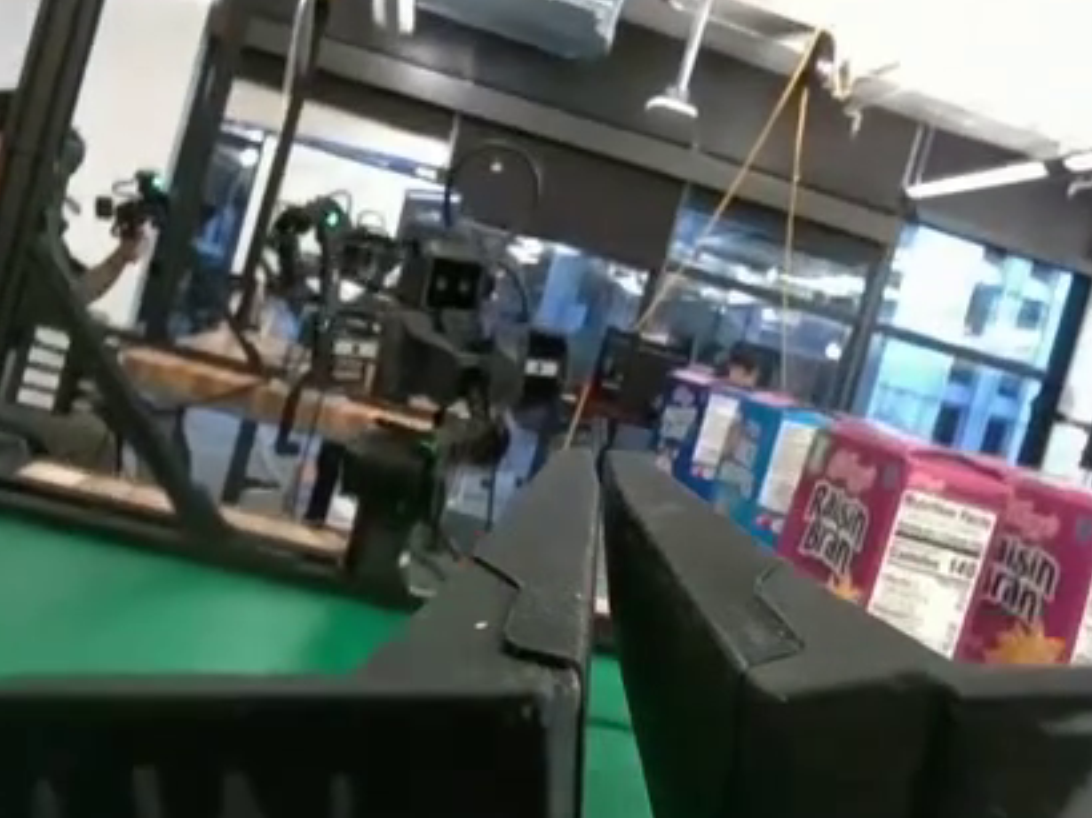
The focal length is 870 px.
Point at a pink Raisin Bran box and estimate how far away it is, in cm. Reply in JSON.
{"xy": [896, 510], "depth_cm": 30.4}
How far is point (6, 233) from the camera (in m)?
0.72
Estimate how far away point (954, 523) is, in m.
0.31
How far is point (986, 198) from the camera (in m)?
4.80
